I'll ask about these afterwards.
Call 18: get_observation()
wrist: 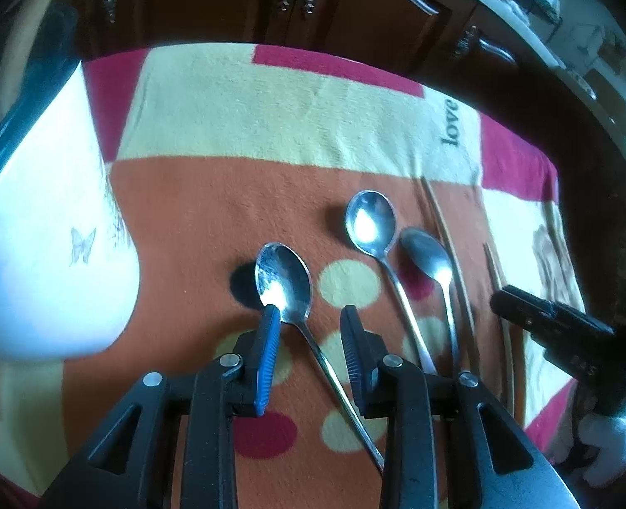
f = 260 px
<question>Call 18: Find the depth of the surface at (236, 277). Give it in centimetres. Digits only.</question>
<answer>13.6</answer>
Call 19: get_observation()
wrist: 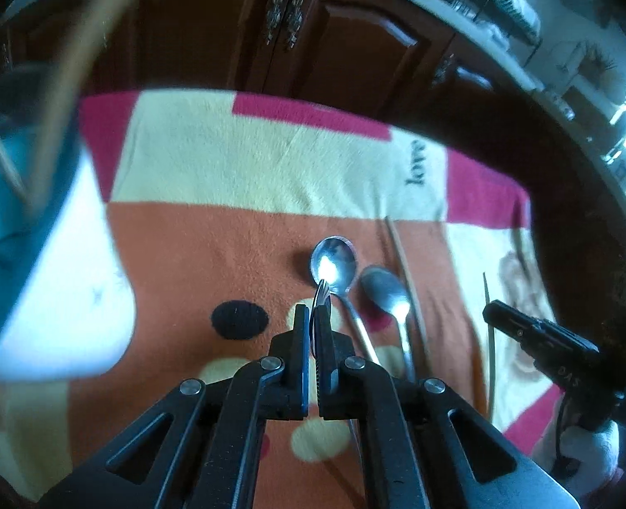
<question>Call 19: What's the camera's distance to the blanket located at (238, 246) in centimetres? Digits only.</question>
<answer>18.4</answer>
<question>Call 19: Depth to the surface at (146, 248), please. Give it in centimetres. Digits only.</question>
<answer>15.9</answer>
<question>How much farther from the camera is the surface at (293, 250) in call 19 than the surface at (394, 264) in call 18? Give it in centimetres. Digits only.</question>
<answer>3.1</answer>
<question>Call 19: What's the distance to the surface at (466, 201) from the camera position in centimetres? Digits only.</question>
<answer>28.2</answer>
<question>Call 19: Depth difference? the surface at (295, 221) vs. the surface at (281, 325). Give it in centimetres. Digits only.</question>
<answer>4.4</answer>
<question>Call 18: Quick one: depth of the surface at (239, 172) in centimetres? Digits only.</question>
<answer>16.3</answer>
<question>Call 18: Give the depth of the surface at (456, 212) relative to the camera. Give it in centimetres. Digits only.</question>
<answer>20.6</answer>
